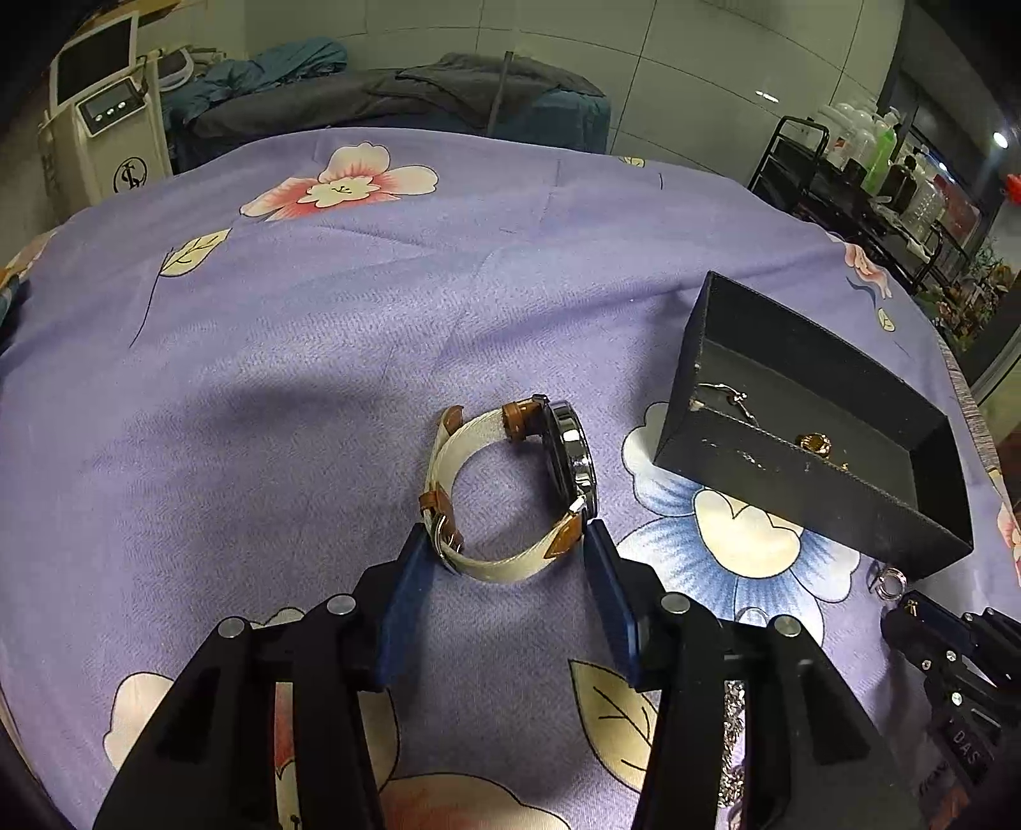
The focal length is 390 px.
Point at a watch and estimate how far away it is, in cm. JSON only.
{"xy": [533, 416], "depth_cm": 13.9}
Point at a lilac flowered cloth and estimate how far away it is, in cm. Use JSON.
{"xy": [217, 433], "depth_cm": 12.8}
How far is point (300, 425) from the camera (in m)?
0.138
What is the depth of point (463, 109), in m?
0.564
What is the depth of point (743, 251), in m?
0.219
